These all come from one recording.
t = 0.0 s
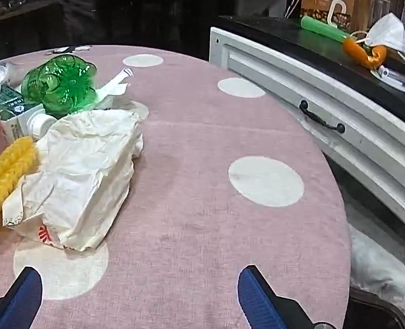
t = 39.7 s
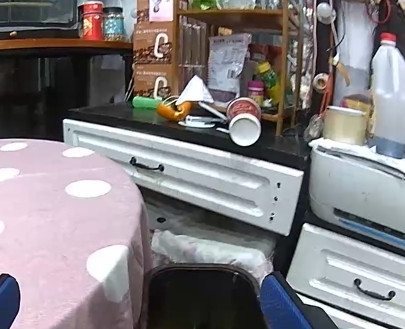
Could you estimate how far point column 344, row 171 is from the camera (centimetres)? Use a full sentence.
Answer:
Looking through the camera, point column 344, row 171 is about 51.9 cm away.
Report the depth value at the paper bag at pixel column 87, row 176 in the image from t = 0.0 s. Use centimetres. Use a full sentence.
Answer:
The range from the camera to the paper bag at pixel column 87, row 176 in the image from t = 0.0 s is 19.0 cm.
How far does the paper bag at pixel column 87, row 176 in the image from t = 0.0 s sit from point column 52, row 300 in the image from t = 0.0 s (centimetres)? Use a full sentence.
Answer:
The estimated distance from the paper bag at pixel column 87, row 176 in the image from t = 0.0 s to point column 52, row 300 in the image from t = 0.0 s is 8.7 cm.
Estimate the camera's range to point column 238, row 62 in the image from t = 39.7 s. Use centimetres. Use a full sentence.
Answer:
The camera is separated from point column 238, row 62 in the image from t = 39.7 s by 83.4 cm.
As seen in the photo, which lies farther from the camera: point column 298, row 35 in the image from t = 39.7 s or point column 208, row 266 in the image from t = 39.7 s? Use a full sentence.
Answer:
Looking at point column 298, row 35 in the image from t = 39.7 s and point column 208, row 266 in the image from t = 39.7 s, the one further back is point column 298, row 35 in the image from t = 39.7 s.
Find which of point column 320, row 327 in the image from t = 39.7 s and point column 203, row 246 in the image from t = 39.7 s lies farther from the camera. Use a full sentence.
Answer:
Of point column 320, row 327 in the image from t = 39.7 s and point column 203, row 246 in the image from t = 39.7 s, the more remote from the camera is point column 203, row 246 in the image from t = 39.7 s.
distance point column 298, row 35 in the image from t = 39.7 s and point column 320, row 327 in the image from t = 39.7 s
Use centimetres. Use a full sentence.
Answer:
The estimated distance from point column 320, row 327 in the image from t = 39.7 s to point column 298, row 35 in the image from t = 39.7 s is 93.7 cm.
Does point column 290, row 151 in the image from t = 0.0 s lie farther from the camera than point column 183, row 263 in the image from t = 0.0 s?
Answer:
Yes
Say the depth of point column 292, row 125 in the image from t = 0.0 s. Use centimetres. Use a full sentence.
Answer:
The camera sees point column 292, row 125 in the image from t = 0.0 s at a depth of 35.5 cm.
